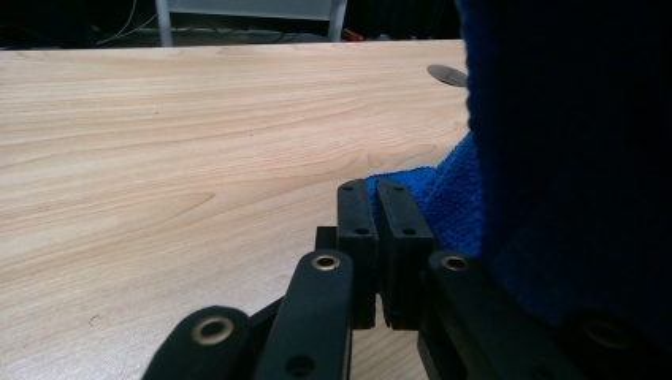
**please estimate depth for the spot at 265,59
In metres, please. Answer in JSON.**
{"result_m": 0.308}

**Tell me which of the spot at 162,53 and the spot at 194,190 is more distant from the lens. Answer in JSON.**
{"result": "spot at 162,53"}

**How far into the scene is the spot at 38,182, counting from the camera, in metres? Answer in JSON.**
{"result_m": 0.166}

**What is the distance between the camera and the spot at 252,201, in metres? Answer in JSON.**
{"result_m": 0.184}

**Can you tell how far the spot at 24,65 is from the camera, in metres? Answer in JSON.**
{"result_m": 0.229}

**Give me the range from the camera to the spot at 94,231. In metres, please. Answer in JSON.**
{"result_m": 0.153}

